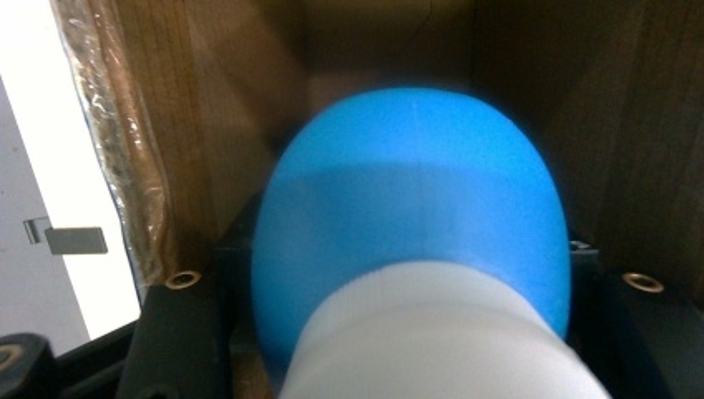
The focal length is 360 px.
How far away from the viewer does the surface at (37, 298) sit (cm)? Its depth is about 30 cm.
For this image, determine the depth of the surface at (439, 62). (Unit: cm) It's 20 cm away.
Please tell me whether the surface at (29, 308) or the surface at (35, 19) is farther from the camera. Probably the surface at (29, 308).
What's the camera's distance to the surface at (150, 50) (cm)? The camera is 6 cm from the surface at (150, 50).
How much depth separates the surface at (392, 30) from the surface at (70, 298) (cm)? Around 10 cm, I think.
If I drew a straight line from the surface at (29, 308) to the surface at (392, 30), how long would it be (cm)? The distance is about 37 cm.
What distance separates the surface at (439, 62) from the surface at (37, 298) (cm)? I get 37 cm.
